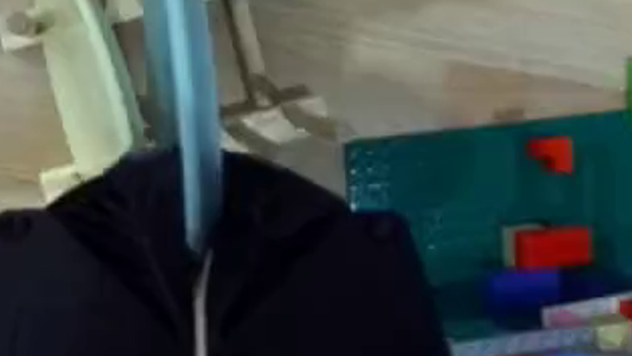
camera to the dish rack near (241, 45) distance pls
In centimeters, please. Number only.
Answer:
32.6
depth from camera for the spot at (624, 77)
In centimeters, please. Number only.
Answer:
38.9
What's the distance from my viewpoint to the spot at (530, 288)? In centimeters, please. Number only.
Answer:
36.1
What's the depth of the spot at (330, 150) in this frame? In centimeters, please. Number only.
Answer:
34.8
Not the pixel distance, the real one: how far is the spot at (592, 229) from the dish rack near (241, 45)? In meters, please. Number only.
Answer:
0.195
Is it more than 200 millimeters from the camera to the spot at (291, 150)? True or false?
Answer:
True.
